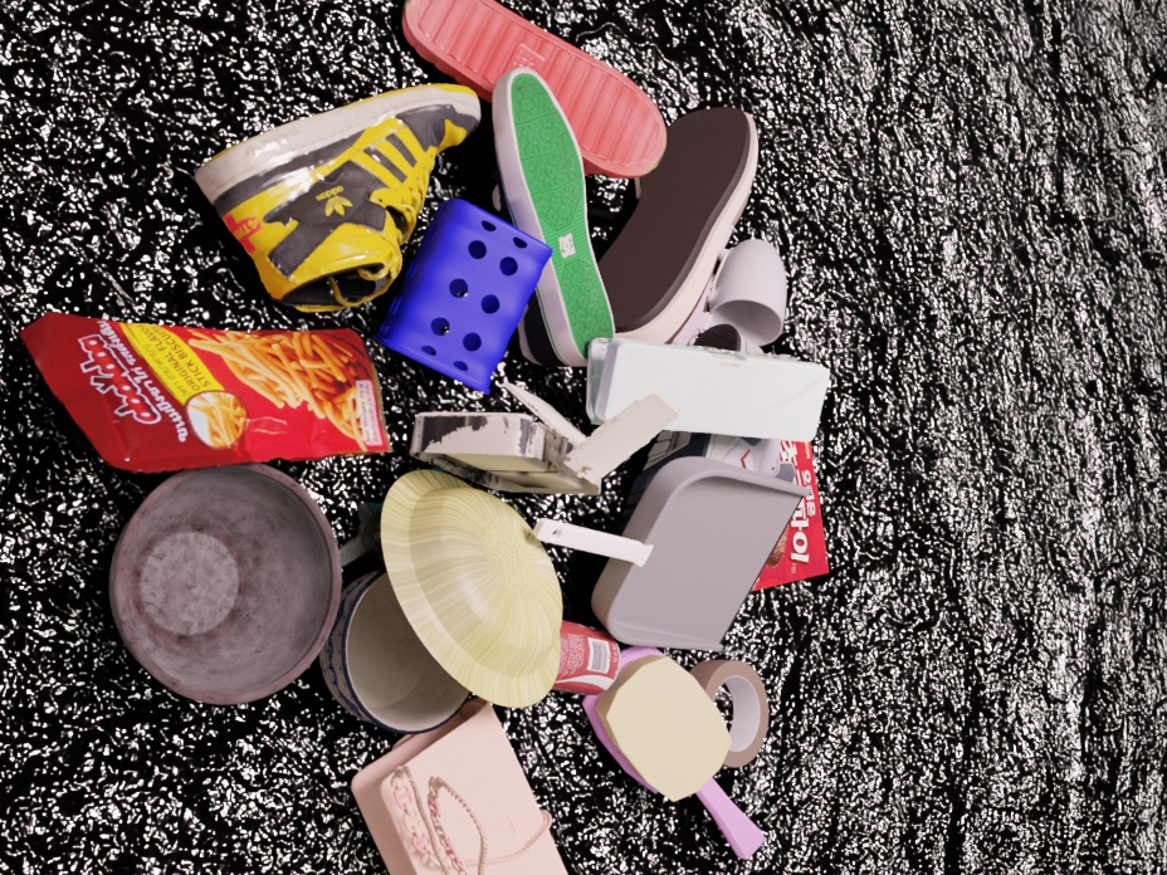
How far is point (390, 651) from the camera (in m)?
0.769
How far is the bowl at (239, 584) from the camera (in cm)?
71.2
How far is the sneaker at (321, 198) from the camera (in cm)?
82.2
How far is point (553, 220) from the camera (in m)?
0.877
